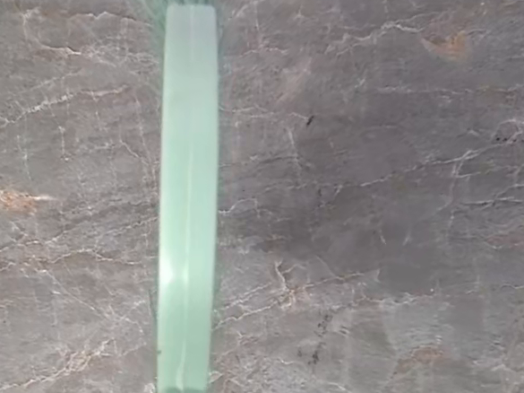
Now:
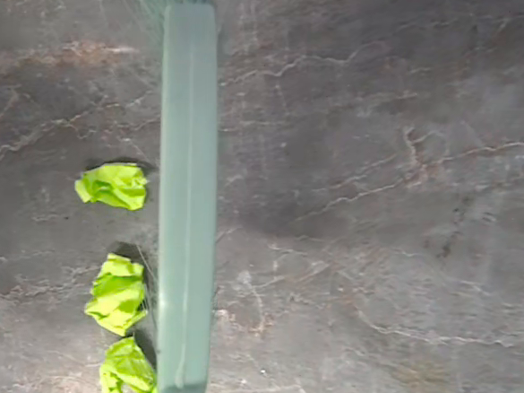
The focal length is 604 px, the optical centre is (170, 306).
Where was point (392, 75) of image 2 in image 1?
[262, 223]
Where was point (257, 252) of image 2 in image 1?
hidden
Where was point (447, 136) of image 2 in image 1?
[307, 269]
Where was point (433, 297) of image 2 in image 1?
out of view
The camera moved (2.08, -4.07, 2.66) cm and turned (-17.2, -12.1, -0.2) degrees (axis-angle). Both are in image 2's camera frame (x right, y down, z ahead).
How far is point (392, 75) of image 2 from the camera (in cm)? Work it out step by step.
Same point in image 1: (262, 223)
Lens distortion: small, but non-square pixels can throw off triangulation
Estimated depth: about 24.1 cm
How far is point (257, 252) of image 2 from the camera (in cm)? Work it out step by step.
Same point in image 1: hidden, so can't triangulate
Estimated depth: about 27.2 cm
